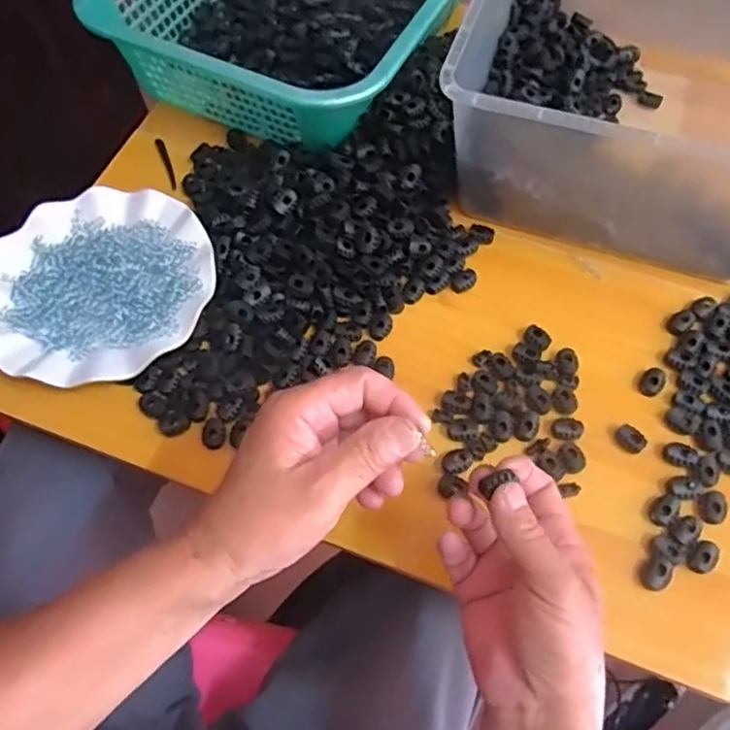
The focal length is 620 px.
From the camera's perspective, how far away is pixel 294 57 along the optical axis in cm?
59.7

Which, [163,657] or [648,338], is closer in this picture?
[163,657]

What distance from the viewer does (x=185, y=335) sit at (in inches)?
18.85

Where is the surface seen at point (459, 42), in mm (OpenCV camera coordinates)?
(68, -232, 446)

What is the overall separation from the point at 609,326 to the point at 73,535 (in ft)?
1.562

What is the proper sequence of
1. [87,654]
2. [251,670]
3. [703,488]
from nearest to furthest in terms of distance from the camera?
[87,654] < [703,488] < [251,670]

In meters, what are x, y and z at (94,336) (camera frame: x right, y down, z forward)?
(-0.213, -0.023, 0.489)

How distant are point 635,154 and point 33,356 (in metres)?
0.533

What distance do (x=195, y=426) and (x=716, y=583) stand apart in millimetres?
374

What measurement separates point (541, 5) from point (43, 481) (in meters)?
0.615

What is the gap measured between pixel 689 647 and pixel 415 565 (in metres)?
0.174

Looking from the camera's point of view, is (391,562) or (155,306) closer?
(391,562)

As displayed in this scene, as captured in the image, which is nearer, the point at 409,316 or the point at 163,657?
the point at 163,657

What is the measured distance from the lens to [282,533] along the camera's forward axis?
29.0cm

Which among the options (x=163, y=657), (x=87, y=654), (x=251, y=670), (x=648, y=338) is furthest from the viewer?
(x=251, y=670)

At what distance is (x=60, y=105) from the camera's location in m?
0.875

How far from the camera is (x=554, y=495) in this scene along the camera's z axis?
14.26 inches

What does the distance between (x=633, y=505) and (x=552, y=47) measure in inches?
16.85

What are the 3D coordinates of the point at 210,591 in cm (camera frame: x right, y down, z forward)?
(-7.5, 10.9, 29.9)

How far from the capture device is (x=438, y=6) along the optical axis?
1.729ft

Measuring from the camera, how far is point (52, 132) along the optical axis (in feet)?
2.906

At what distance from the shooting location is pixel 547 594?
305mm

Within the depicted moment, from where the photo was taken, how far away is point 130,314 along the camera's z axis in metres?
0.492
